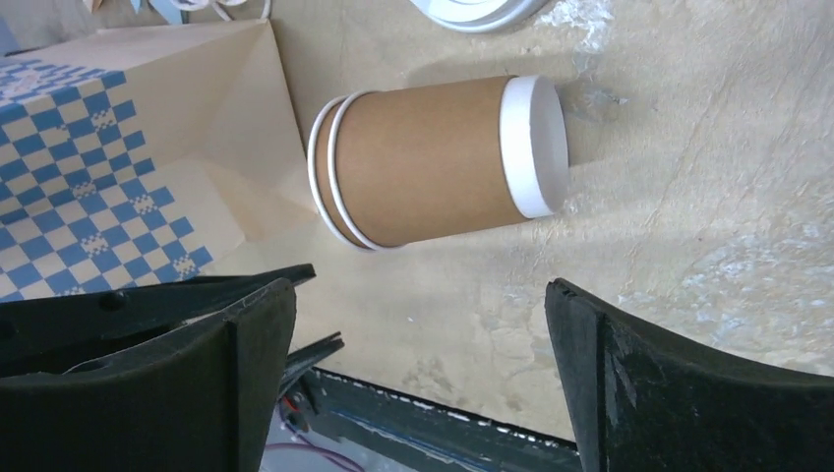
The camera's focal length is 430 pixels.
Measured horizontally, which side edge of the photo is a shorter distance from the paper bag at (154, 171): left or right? left
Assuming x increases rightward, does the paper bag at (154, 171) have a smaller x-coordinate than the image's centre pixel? yes
